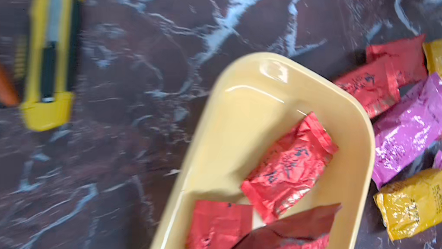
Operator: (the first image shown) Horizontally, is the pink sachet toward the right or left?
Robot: Right.
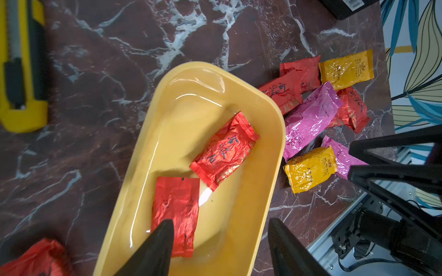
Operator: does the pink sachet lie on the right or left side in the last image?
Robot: Right.
